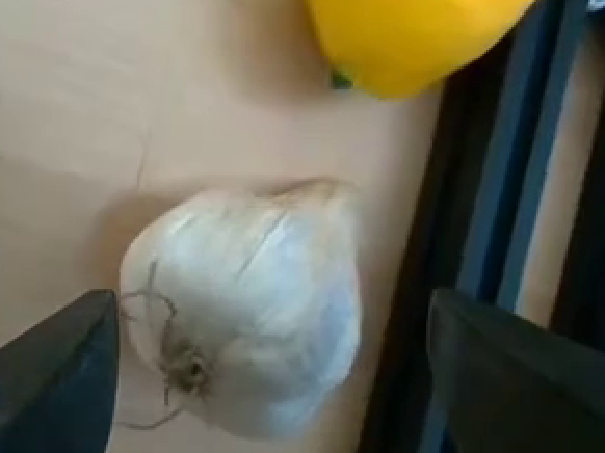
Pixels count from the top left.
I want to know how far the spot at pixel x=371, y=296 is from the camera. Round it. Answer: Depth: 18 centimeters.
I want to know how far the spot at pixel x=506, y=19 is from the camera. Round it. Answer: Depth: 14 centimeters.
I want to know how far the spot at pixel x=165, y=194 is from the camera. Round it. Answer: Depth: 16 centimeters.
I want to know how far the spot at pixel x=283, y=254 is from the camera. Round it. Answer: Depth: 13 centimeters.
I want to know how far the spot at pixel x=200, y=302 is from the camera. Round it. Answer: Depth: 13 centimeters.
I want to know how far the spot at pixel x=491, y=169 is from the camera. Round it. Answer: Depth: 17 centimeters.
